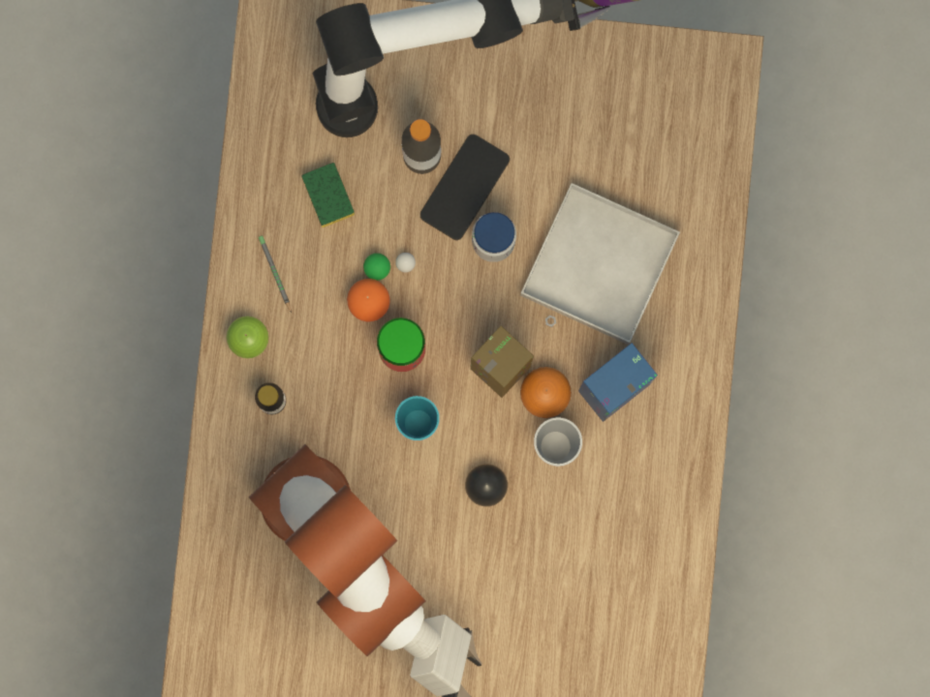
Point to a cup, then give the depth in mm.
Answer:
[558,441], 4350 mm

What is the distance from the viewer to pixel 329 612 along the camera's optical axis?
398.5 centimetres

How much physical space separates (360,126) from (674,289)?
552 millimetres

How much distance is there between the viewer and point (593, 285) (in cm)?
437.5

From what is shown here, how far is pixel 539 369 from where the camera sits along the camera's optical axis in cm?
431.3

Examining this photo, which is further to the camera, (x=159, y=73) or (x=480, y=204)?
(x=159, y=73)

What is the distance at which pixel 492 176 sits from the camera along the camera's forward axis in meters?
4.39

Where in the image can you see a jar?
(493, 236)

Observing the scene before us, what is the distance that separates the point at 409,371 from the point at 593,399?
310 millimetres

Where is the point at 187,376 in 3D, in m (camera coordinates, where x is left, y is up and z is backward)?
(0.505, -0.050, -5.094)

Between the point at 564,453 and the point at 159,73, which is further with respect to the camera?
the point at 159,73

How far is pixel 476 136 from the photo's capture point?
4.39 m

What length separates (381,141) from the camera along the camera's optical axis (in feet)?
14.43

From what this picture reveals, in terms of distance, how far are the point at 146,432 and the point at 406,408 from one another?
0.93 metres

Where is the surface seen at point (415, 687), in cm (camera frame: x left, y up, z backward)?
(7.7, -52.3, -431.6)

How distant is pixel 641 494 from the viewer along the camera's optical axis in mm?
4347

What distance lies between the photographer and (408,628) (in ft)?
13.22

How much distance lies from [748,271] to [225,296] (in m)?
1.16
